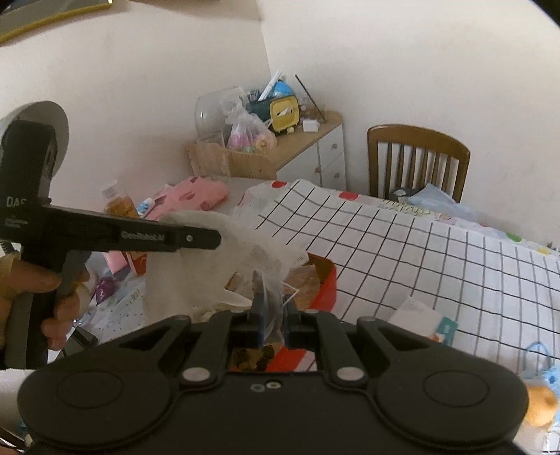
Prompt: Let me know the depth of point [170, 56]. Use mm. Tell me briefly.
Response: About 661 mm from the camera.

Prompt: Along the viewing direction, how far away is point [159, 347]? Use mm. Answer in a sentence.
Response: That's 66 mm.

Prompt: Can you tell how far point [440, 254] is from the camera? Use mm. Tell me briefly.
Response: Approximately 372 mm.

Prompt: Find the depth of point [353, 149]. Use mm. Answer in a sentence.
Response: Its depth is about 1132 mm.

